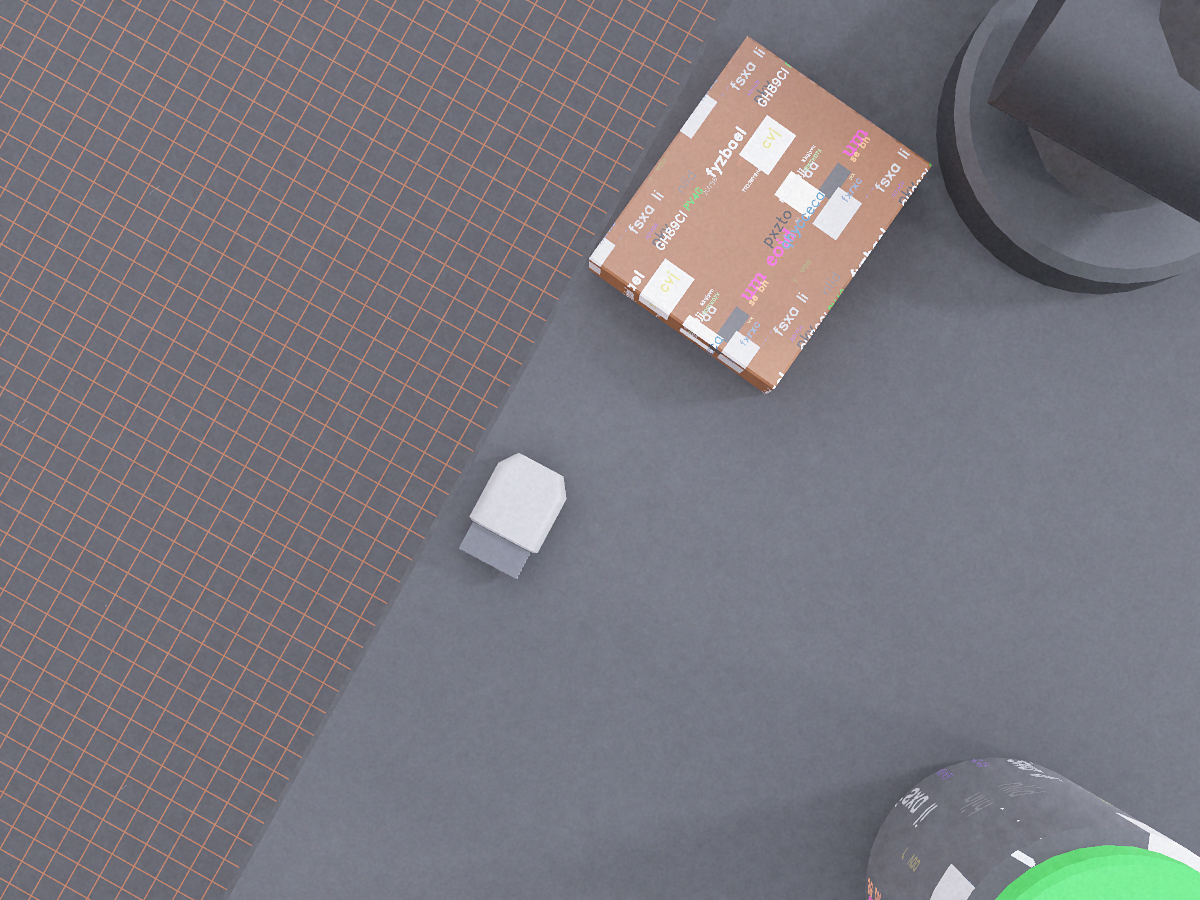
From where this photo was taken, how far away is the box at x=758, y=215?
In camera coordinates, the box at x=758, y=215 has a depth of 20.6 inches.
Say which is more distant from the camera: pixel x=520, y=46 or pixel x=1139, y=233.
For pixel x=520, y=46 versus pixel x=1139, y=233, the deeper object is pixel x=520, y=46.
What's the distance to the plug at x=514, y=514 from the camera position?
Looking through the camera, the plug at x=514, y=514 is about 21.0 inches away.
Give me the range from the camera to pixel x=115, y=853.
The estimated depth of pixel x=115, y=853 from the camera is 51.4 inches.
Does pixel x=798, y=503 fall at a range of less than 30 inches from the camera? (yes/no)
Yes
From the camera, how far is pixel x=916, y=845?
Relative to the camera, pixel x=916, y=845 sits at a depth of 19.3 inches.
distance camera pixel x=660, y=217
From the lens, pixel x=660, y=217 is about 20.6 inches away.
